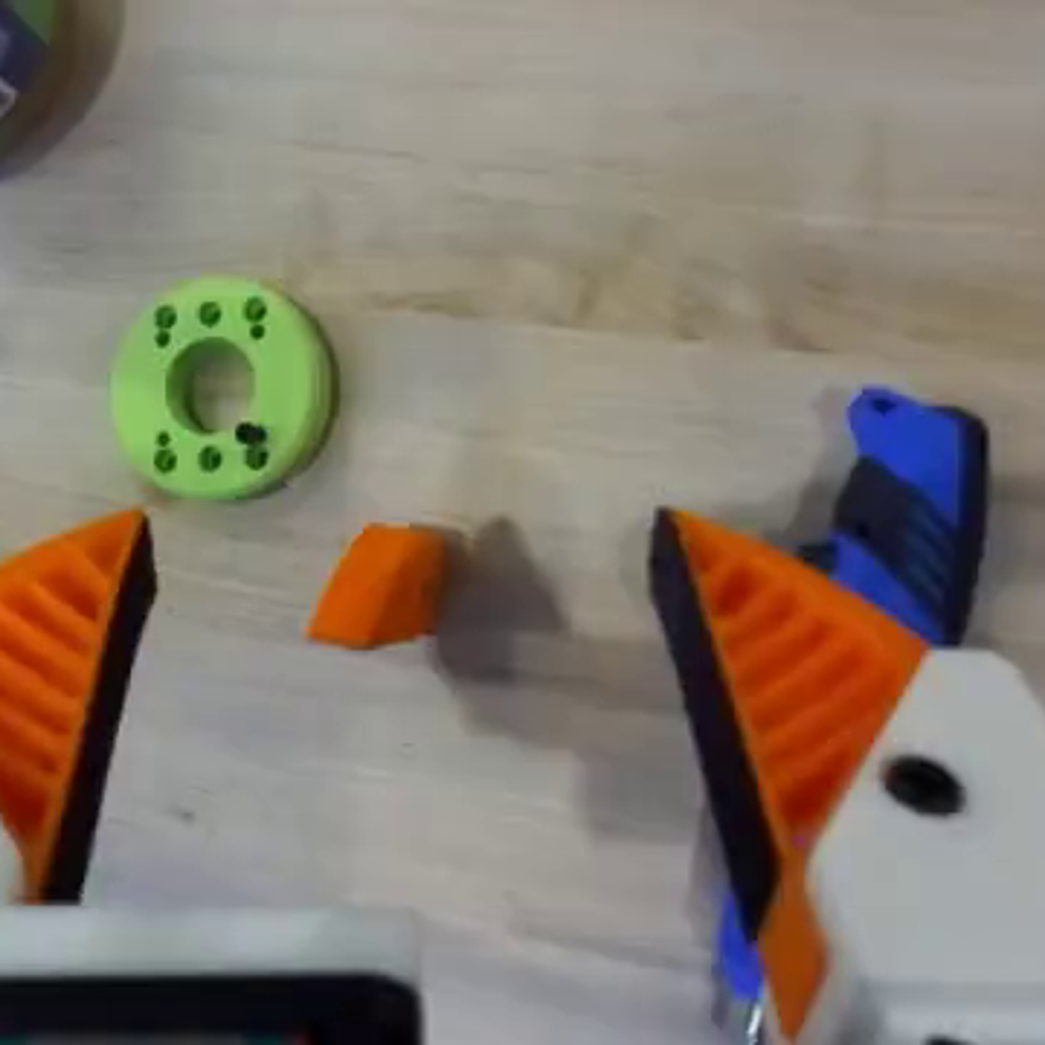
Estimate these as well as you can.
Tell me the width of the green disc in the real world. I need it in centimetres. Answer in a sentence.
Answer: The width across the green disc works out to 9.0 centimeters.
